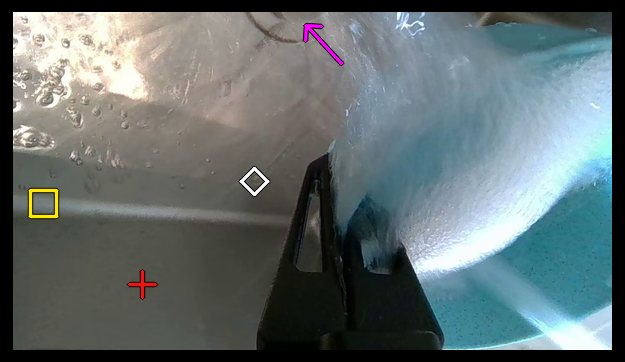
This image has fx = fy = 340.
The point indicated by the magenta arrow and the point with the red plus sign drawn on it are 263 millimetres apart.
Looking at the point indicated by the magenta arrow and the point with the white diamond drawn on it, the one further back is the point with the white diamond drawn on it.
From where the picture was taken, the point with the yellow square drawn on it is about 266 millimetres away.
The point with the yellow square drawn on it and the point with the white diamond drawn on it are 194 millimetres apart.
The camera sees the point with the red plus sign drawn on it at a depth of 282 millimetres.
